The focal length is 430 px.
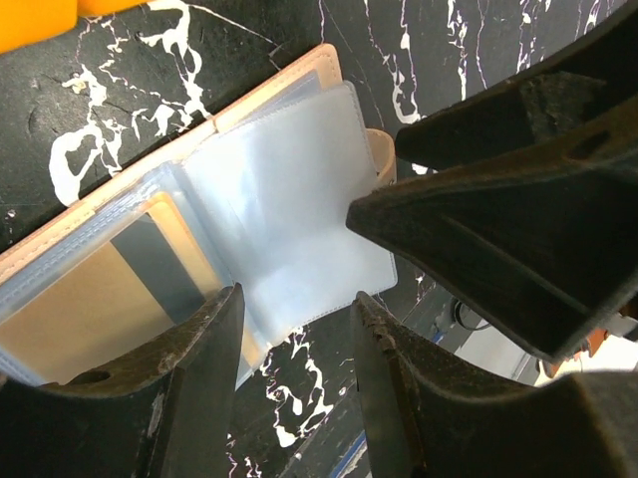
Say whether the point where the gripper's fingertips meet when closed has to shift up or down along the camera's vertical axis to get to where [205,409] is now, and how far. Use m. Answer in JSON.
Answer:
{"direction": "down", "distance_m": 0.017}

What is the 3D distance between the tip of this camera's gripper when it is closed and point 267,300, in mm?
22

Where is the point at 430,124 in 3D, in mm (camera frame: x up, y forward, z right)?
(47, 179, 45)

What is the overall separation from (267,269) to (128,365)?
0.278ft

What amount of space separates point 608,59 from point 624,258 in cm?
7.5

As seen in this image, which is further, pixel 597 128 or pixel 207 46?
pixel 207 46

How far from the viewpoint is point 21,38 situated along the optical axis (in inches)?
2.54

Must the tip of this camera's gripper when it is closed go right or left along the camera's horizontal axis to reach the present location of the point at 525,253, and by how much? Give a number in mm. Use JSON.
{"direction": "right", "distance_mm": 67}

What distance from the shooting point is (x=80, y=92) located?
0.10 meters

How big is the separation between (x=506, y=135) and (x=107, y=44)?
0.14 meters

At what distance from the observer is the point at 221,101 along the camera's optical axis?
0.441ft

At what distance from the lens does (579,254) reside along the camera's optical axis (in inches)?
4.53

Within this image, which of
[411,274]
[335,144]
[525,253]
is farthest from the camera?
[411,274]

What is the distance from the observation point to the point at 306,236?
0.16 m

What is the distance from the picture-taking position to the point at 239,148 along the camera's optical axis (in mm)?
135

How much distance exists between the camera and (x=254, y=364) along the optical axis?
186mm

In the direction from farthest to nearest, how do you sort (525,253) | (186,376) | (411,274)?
(411,274) → (525,253) → (186,376)

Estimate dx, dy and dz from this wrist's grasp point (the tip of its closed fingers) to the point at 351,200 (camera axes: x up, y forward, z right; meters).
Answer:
(0.033, 0.008, 0.020)

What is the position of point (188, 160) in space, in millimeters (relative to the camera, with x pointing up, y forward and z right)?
(23, 126, -39)

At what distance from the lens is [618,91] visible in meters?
0.15

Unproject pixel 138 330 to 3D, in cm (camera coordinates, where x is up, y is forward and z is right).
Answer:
(-2.8, 12.9, -5.5)

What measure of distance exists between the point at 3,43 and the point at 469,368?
0.308 ft

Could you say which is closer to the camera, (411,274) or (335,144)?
(335,144)

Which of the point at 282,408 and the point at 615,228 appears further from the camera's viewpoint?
the point at 282,408

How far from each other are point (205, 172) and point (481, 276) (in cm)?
9.2

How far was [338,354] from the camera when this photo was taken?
0.25 meters

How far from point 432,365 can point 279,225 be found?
0.09 m
